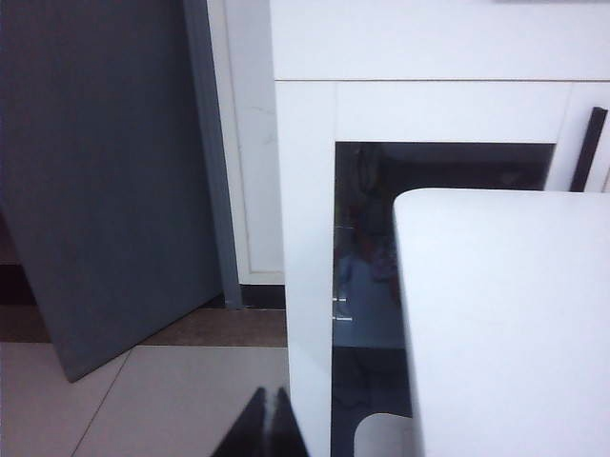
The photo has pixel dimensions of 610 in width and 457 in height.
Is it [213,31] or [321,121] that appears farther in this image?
[213,31]

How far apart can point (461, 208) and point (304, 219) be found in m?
0.209

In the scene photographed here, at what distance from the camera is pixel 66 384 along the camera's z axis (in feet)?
3.889

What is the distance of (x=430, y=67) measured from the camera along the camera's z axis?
477mm

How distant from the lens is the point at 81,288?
115.5 cm

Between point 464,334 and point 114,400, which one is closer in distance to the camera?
point 464,334

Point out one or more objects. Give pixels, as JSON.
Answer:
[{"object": "grey door", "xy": [106, 171]}]

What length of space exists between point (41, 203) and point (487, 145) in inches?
38.65

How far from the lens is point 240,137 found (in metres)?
1.328

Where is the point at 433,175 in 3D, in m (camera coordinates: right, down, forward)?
(0.150, -0.068, 0.542)

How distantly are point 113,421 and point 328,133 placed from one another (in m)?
0.973

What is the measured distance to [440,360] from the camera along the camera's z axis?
26.7cm

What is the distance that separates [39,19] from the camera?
0.893 meters

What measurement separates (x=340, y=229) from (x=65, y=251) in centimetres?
83.2

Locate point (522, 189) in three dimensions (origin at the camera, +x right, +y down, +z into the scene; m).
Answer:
(0.260, -0.049, 0.540)

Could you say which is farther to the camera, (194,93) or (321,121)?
(194,93)

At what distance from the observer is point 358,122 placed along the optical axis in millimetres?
511

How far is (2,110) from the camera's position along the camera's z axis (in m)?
0.897
